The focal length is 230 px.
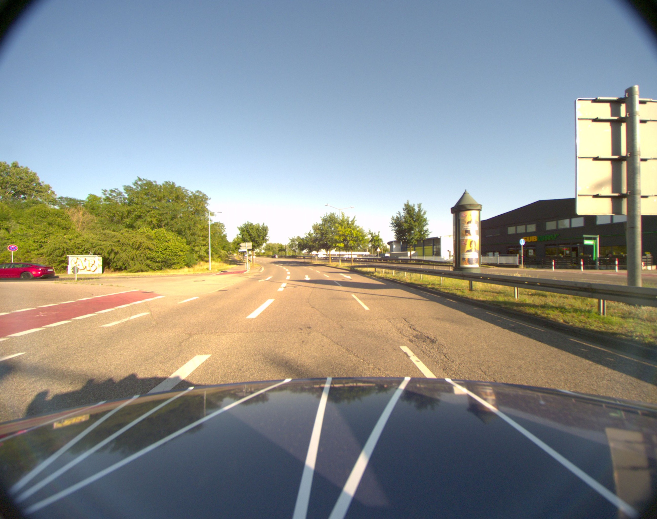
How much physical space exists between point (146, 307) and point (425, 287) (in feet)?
37.9

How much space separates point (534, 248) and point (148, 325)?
39836 millimetres

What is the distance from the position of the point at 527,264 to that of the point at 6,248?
5945 cm

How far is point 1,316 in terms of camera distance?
23.9ft

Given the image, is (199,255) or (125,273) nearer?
(125,273)

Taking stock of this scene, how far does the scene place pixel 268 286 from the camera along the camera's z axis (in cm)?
1433

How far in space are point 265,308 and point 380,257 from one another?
39.7 meters

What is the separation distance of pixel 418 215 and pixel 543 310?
32.6 metres

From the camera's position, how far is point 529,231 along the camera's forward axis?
101ft

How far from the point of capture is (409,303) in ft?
27.0

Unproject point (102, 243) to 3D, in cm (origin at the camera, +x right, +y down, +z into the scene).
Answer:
(-2528, -207, 2569)

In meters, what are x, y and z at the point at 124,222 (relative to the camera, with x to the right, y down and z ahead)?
(-35.72, -6.95, 40.14)

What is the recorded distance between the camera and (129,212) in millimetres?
40729

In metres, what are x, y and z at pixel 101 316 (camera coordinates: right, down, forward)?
(-7.14, 1.70, 7.21)

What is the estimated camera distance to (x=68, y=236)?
28.4 metres

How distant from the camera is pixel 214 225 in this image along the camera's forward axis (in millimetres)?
43295

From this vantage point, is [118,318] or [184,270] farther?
[184,270]

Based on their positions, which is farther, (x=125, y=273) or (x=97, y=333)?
(x=125, y=273)

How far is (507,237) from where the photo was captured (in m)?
33.2

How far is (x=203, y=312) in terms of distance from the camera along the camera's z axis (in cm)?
764

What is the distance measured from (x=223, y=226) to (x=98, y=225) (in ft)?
67.0

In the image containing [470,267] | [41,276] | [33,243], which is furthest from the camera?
[33,243]

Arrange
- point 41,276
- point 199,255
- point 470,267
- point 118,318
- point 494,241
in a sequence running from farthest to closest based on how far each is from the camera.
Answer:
1. point 199,255
2. point 494,241
3. point 41,276
4. point 470,267
5. point 118,318
